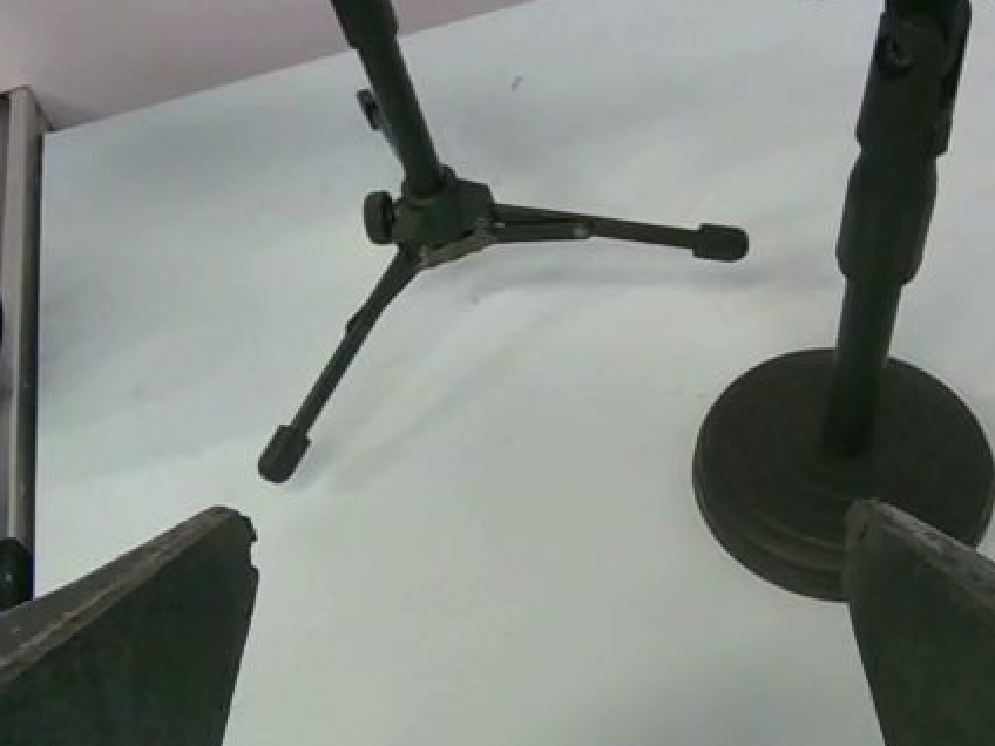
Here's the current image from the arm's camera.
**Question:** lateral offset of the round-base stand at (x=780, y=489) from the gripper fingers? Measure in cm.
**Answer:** 8.4 cm right.

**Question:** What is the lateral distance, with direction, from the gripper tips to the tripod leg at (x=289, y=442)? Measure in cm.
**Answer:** 10.1 cm left.

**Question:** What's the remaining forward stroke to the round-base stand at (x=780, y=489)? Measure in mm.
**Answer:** Approximately 130 mm.

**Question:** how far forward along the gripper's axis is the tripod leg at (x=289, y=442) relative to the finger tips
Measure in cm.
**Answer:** Approximately 15.6 cm.

